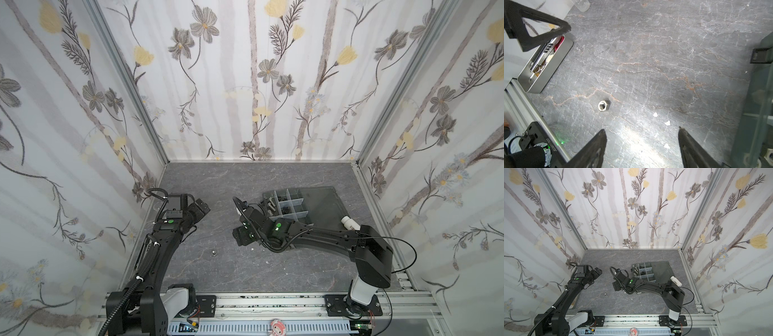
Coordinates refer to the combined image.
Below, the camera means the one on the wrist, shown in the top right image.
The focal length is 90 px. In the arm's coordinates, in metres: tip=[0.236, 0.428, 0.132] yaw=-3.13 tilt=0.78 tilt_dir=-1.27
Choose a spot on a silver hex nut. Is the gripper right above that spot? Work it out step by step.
Silver hex nut: at (603, 105)
Going straight down, the gripper lands at: (655, 122)
Gap right in the picture ≈ -0.134 m
Gap up in the picture ≈ 0.033 m
Picture right, in the arm's axes = (cos(yaw), sin(yaw)) = (cos(-3.13), sin(-3.13)) = (-1.000, -0.012)
Picture up, in the arm's axes = (-sin(yaw), cos(yaw)) = (0.012, -1.000)
Move = gap right * picture right + gap up * picture up = -0.134 * (-1.000, -0.012) + 0.033 * (0.012, -1.000) = (0.134, -0.031) m
Goal = tip + move = (0.236, 0.428) + (0.134, -0.031) = (0.370, 0.397) m
Distance to move = sqrt(0.134^2 + (-0.031)^2) = 0.138 m
Lined up (within 0.02 m)? 0.138 >= 0.02, so no
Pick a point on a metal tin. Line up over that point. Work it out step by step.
Metal tin: at (546, 62)
Going straight down, the gripper lands at: (655, 122)
Gap right in the picture ≈ -0.354 m
Gap up in the picture ≈ 0.161 m
Picture right, in the arm's axes = (cos(yaw), sin(yaw)) = (cos(-3.13), sin(-3.13)) = (-1.000, -0.012)
Picture up, in the arm's axes = (-sin(yaw), cos(yaw)) = (0.012, -1.000)
Move = gap right * picture right + gap up * picture up = -0.354 * (-1.000, -0.012) + 0.161 * (0.012, -1.000) = (0.356, -0.157) m
Goal = tip + move = (0.236, 0.428) + (0.356, -0.157) = (0.592, 0.271) m
Distance to move = sqrt(0.356^2 + (-0.157)^2) = 0.389 m
Already lined up (within 0.02 m)? 0.389 >= 0.02, so no
